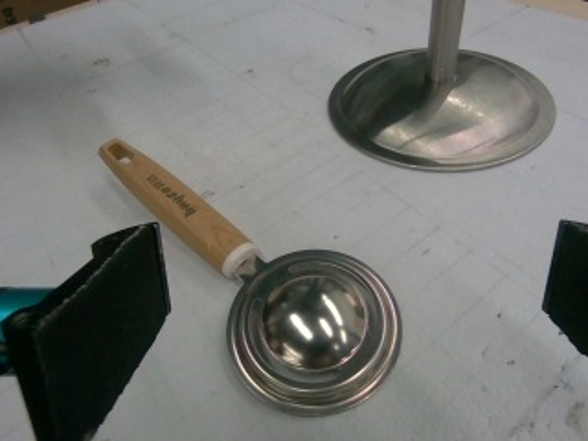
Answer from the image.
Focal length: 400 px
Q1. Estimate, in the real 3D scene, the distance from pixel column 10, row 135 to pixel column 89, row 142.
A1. about 7.5 centimeters

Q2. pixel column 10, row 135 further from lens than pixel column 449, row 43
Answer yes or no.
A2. yes

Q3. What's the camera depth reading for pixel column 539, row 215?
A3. about 19.2 centimeters

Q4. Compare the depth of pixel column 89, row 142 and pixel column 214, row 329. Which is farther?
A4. pixel column 89, row 142

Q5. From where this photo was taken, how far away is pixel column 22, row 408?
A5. about 16.4 centimeters

